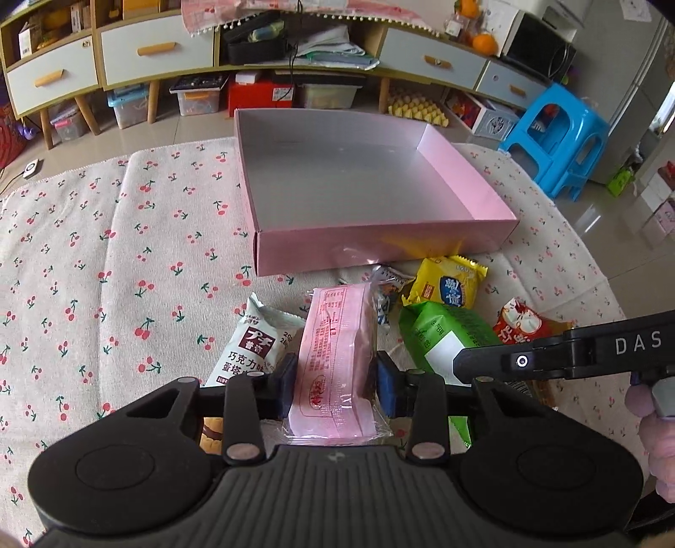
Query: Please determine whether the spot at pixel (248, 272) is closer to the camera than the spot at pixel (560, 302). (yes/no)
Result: Yes
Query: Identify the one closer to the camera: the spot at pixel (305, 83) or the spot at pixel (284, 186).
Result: spot at pixel (284, 186)
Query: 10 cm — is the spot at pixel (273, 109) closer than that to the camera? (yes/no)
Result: No
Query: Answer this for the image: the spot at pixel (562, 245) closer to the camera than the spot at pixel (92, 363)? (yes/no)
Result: No
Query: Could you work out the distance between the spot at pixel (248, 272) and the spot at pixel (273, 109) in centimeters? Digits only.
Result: 18.7
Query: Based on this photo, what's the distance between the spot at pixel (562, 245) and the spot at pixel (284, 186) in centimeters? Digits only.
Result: 37.1
